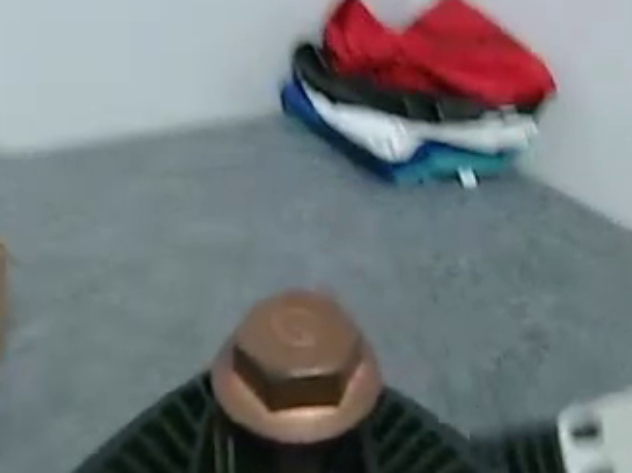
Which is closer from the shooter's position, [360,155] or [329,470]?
[329,470]

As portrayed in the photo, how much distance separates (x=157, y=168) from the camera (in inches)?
23.57

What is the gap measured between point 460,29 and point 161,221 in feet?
1.156

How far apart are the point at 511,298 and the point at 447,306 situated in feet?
0.168

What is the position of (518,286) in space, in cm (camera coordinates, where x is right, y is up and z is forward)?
(13.4, -3.3, 57.3)

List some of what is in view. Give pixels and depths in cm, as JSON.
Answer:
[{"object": "copper bolt", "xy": [292, 363], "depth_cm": 11.1}]

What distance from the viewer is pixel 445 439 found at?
109 mm

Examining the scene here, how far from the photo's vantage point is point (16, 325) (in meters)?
0.425

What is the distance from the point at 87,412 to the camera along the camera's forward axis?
1.267 ft

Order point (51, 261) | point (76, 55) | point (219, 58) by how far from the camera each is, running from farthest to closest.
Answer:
point (219, 58) > point (76, 55) > point (51, 261)

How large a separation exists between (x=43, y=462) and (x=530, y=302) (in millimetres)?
325

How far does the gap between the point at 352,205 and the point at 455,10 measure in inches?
9.76

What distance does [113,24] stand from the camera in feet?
1.917

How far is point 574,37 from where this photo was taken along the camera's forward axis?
2.305 ft

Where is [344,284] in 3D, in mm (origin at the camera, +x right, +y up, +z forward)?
(17, -29, 524)

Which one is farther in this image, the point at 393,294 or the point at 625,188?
the point at 625,188

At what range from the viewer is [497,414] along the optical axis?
451 millimetres

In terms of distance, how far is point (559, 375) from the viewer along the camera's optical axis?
494 millimetres
